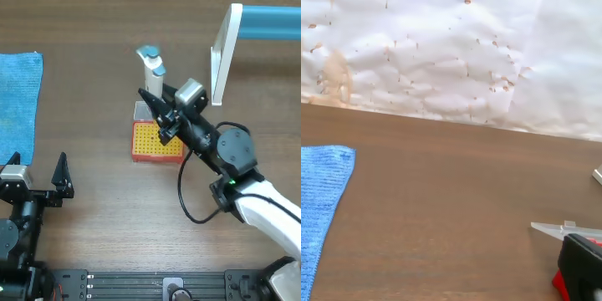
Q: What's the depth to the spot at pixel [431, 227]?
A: Its depth is about 0.338 m.
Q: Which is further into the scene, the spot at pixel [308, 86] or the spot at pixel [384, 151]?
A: That's the spot at pixel [308, 86].
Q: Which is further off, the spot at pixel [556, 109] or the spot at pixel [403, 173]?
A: The spot at pixel [556, 109] is farther.
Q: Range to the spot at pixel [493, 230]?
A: It's 0.360 m away.
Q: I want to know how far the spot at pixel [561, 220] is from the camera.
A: Depth: 0.413 m.
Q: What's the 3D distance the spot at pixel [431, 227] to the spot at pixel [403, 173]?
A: Around 0.115 m.
